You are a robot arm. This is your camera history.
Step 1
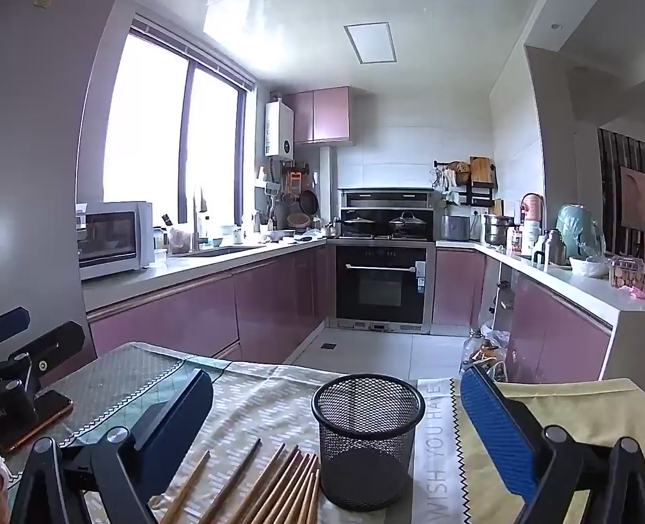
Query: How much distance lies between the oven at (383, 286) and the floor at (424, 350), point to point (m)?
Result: approx 0.65 m
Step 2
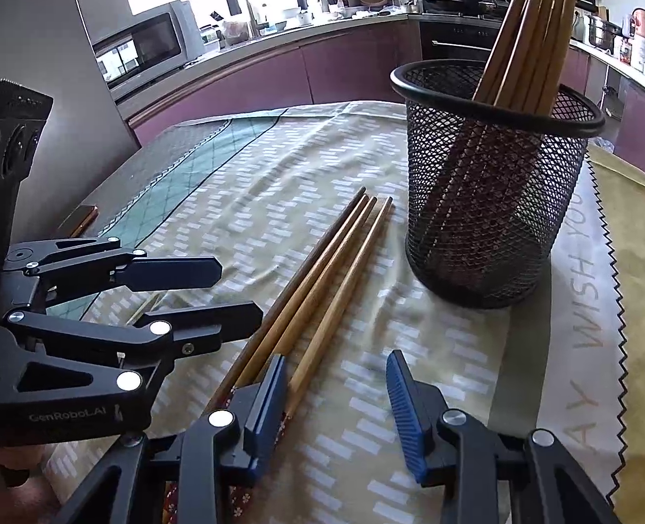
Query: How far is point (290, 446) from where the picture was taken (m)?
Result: Its depth is about 0.11 m.
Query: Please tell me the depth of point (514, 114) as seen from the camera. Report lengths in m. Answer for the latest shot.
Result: Close to 0.07 m.
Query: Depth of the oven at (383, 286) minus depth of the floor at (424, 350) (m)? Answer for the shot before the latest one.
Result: Something like 0.37 m.
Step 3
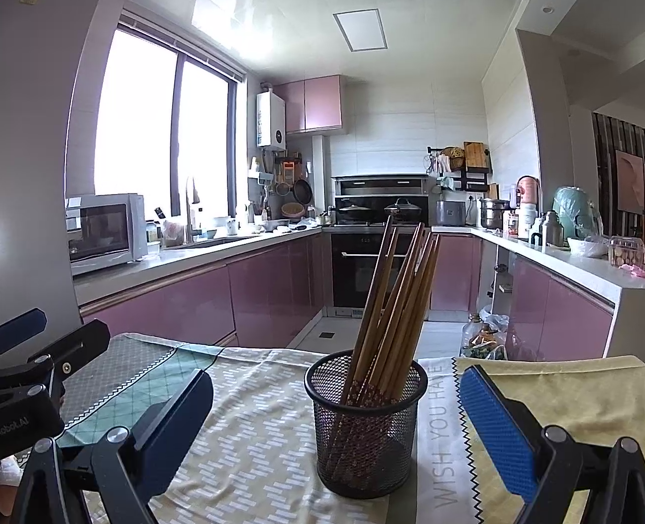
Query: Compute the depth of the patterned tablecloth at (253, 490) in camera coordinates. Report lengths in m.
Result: Close to 0.20 m.
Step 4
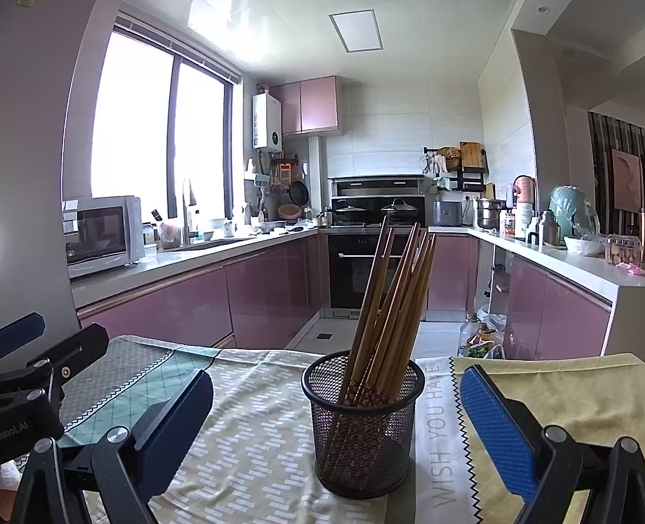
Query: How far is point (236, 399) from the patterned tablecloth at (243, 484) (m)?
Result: They're about 0.14 m apart.
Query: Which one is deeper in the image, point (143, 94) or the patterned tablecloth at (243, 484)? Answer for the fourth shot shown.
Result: Point (143, 94) is farther.
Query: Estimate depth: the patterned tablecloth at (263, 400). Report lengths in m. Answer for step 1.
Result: Somewhere near 0.38 m.
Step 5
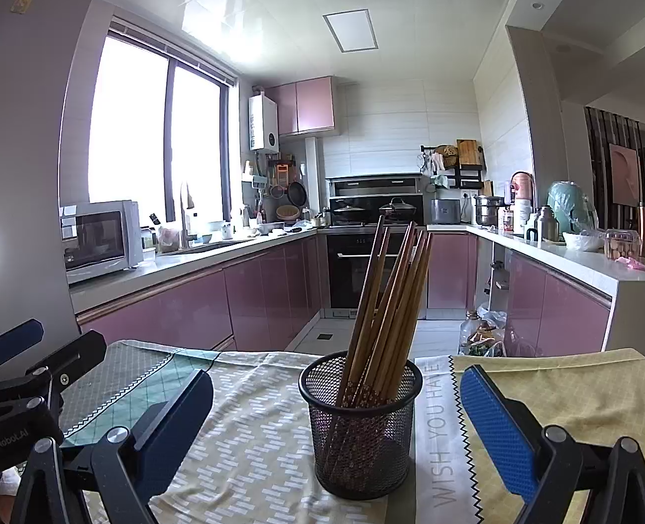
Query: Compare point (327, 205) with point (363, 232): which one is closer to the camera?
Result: Point (363, 232), I think.
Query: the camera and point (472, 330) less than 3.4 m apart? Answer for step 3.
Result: Yes
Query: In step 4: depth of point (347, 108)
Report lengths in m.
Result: The depth is 2.87 m.
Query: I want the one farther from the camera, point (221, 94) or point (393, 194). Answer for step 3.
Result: It's point (393, 194).
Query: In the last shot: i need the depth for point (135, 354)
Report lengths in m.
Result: 0.46 m or so.
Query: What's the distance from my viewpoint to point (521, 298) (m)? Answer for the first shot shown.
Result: Its depth is about 1.16 m.
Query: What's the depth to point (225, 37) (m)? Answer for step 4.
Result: About 1.72 m from the camera.
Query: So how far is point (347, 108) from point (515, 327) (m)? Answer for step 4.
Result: roughly 2.62 m
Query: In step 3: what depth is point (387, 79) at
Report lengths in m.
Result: About 2.65 m from the camera.
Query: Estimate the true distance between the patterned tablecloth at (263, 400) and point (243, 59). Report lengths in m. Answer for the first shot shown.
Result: Roughly 2.55 m in a straight line.
